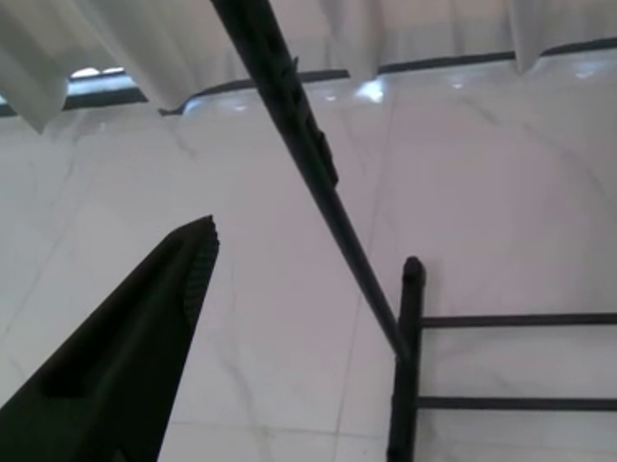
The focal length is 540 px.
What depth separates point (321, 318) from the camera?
1.000 metres

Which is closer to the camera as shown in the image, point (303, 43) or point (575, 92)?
point (575, 92)

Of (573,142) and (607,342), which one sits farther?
(573,142)

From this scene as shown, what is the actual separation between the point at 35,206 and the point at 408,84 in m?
0.998

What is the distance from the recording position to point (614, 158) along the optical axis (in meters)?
0.987

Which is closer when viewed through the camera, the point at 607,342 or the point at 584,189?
the point at 607,342

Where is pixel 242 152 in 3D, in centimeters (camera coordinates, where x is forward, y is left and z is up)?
(134.2, 15.4, 19.2)

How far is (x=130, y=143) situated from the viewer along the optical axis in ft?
4.906

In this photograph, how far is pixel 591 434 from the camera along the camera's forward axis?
0.724 meters

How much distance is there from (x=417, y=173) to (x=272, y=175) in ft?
1.117

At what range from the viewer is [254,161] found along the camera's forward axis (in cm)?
130.9

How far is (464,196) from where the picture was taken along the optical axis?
1055 millimetres

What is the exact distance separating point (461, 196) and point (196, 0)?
0.775 m

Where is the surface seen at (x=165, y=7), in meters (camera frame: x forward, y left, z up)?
(1.343, 0.336, 0.535)

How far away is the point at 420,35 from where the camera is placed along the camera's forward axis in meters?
1.272

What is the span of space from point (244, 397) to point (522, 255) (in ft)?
1.839

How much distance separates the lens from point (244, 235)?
1.181 meters

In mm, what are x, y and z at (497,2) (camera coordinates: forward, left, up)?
(1161, -424, 513)

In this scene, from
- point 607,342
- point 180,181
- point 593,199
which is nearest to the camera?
point 607,342

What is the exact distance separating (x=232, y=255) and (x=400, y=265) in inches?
14.32

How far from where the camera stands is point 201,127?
57.07 inches

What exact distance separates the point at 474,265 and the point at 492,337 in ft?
0.488

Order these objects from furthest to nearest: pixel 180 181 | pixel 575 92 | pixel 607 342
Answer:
pixel 180 181
pixel 575 92
pixel 607 342
